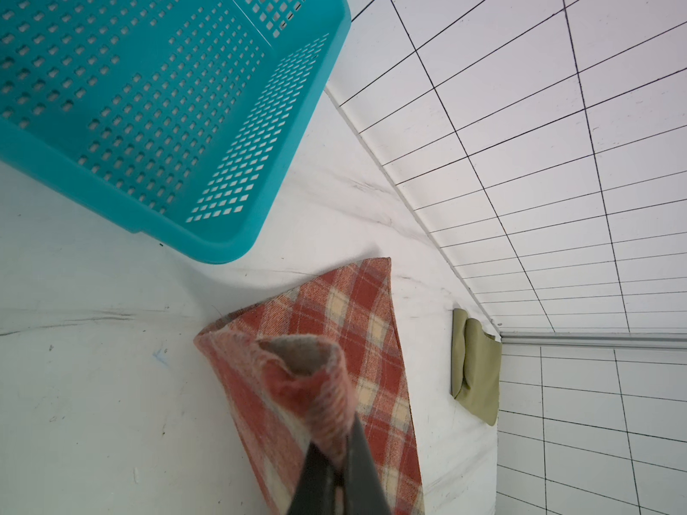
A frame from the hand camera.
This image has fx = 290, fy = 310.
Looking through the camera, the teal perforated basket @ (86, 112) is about two hundred twenty-two millimetres away.
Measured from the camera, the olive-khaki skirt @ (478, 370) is seven hundred three millimetres away.
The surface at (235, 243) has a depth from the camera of one hundred ninety-four millimetres.
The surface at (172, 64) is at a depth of two hundred seventy-seven millimetres.
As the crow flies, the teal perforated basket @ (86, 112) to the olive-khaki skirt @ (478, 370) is seven hundred ninety-eight millimetres.
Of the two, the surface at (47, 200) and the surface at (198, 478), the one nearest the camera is the surface at (47, 200).
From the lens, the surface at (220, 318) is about two hundred eighty-two millimetres away.
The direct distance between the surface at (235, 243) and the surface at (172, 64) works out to two hundred eight millimetres.
